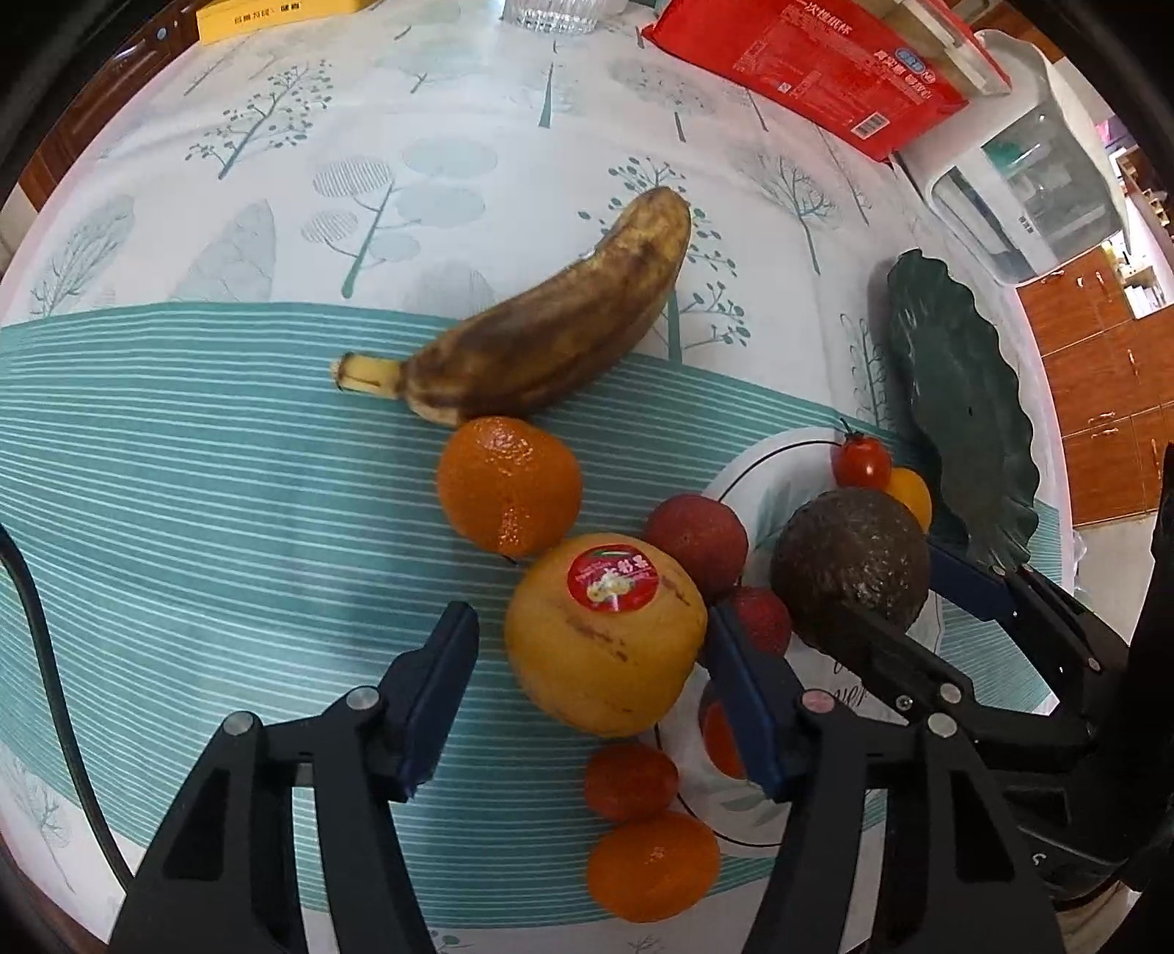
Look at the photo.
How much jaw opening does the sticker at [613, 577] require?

around 2 centimetres

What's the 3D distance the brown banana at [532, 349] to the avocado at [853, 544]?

around 11 centimetres

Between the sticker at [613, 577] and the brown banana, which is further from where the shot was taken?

the brown banana

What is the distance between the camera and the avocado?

around 12 centimetres

